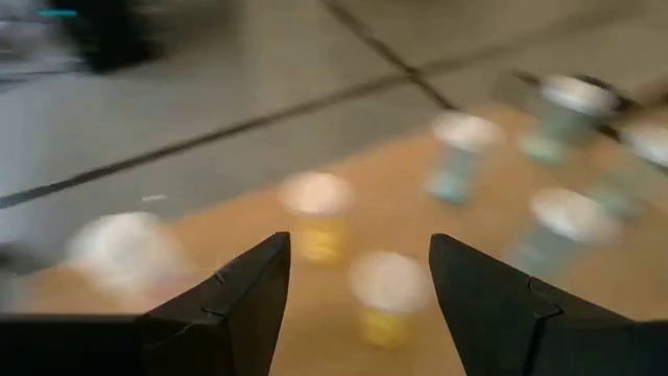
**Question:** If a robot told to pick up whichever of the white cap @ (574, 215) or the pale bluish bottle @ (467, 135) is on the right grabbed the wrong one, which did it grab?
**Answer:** the pale bluish bottle

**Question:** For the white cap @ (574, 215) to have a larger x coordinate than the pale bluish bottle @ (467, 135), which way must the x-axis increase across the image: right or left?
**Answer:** right

